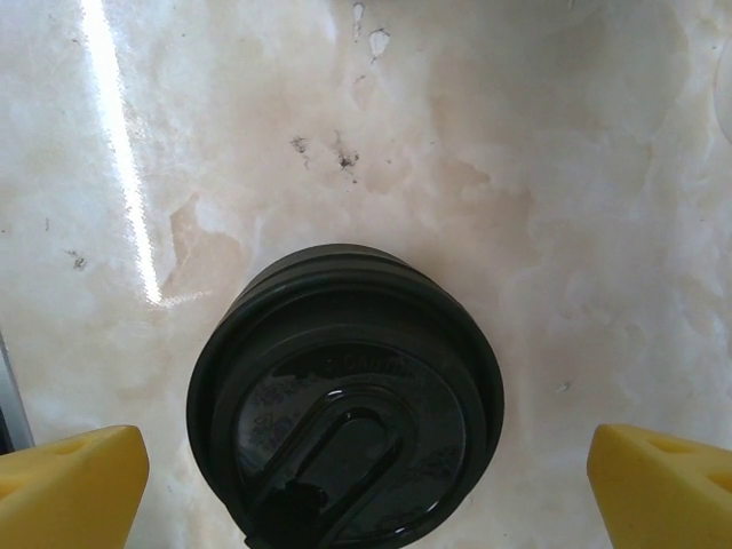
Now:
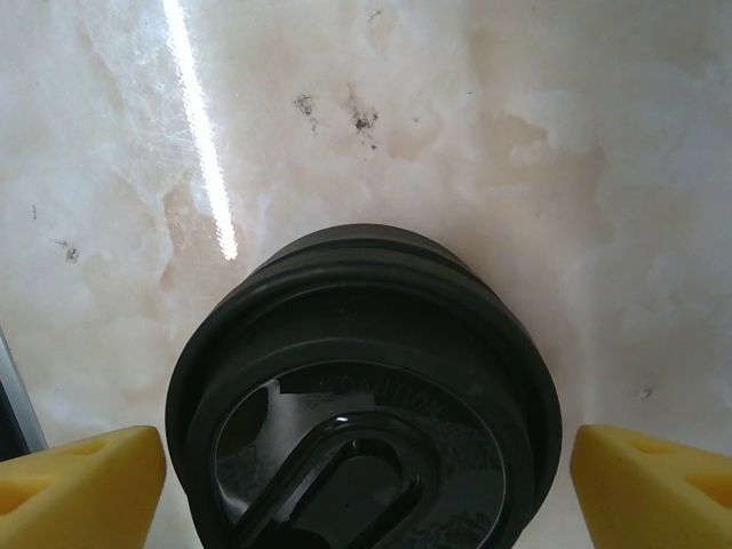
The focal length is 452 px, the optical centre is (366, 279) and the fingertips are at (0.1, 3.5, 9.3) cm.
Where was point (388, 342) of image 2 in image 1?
[383, 329]
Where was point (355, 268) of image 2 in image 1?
[352, 276]
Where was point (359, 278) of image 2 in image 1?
[355, 284]
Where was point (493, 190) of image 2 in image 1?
[449, 220]
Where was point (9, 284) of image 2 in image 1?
[12, 289]
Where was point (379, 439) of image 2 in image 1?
[369, 407]
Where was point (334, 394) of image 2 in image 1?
[338, 369]
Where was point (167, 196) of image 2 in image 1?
[174, 214]
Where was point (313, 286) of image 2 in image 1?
[318, 288]
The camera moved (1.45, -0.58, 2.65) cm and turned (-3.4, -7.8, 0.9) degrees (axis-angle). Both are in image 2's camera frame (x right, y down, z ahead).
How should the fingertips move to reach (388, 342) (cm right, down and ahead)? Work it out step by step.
Match in image 1: (383, 329)
Lens distortion: small
Corrected for the turn = (383, 329) rotated by (3.4, 7.8, -0.9) degrees = (446, 302)
Shift in x = 446 - 388 = 58 px
Pixels from centre = 446 - 366 = 80 px
Depth = (focal length × move right - pixels from centre × move ahead) / shift = (452 × 1.45 - 80 × 2.65) / 58 = (655.4 - 212) / 58 = 443.4 / 58 = 7.6 cm
Right of the camera = (x - centre x) × depth / focal length = (388 - 366) × 7.6 / 452 = 0.4 cm
Down from the camera = (y - centre y) × depth / focal length = (342 - 279) × 7.6 / 452 = 1.1 cm
From the fingertips = (right, down, depth) - fingertips = (0.4, 1.1, 7.6) - (0.1, 3.5, 9.3) = (0.3, -2.4, -1.7) cm
If I closed now, would that point be between the fingertips? no
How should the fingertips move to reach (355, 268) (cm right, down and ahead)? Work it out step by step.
Match in image 1: (352, 276)
Lens distortion: small
Corrected for the turn = (352, 276) rotated by (3.4, 7.8, -0.9) degrees = (414, 249)
Shift in x = 414 - 355 = 59 px
Pixels from centre = 414 - 366 = 48 px
Depth = (focal length × move right - pixels from centre × move ahead) / shift = (452 × 1.45 - 48 × 2.65) / 59 = (655.4 - 127.2) / 59 = 528.2 / 59 = 9.0 cm
Right of the camera = (x - centre x) × depth / focal length = (355 - 366) × 9.0 / 452 = -0.2 cm
Down from the camera = (y - centre y) × depth / focal length = (268 - 279) × 9.0 / 452 = -0.2 cm
From the fingertips = (right, down, depth) - fingertips = (-0.2, -0.2, 9.0) - (0.1, 3.5, 9.3) = (-0.3, -3.7, -0.3) cm
If I closed now, would that point be between the fingertips? no
